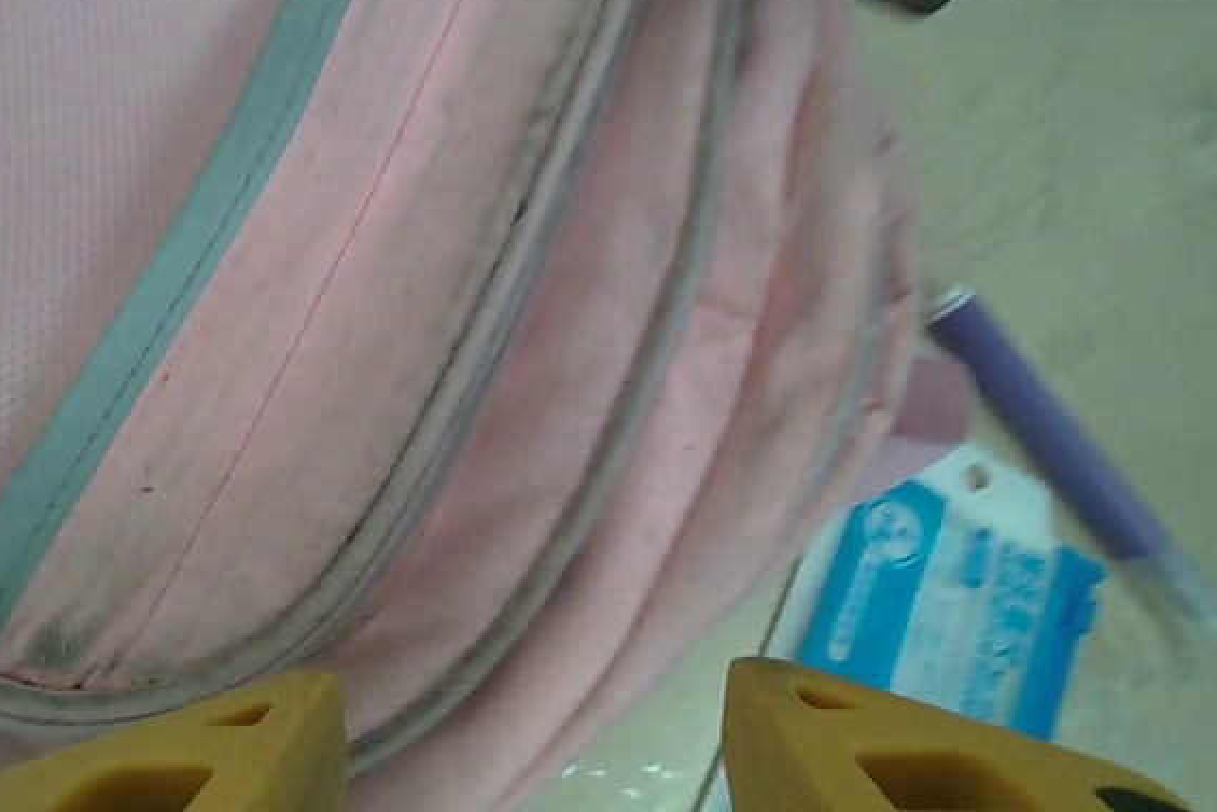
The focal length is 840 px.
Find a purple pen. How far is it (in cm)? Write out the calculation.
Location: (1080, 472)
Edge pixels: (1054, 484), (1097, 448)
Size in pixels = sqrt((1097 - 1054)^2 + (484 - 448)^2) = 56 px
True size ≈ 1.6 cm
Depth = focal length * true size / size in pixels = 840 * 1.6 / 56 = 24.0 cm
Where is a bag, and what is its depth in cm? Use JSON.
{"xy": [530, 360], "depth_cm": 15.7}
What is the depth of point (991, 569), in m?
0.246
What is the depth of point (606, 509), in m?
0.158
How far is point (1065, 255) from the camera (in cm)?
28.4
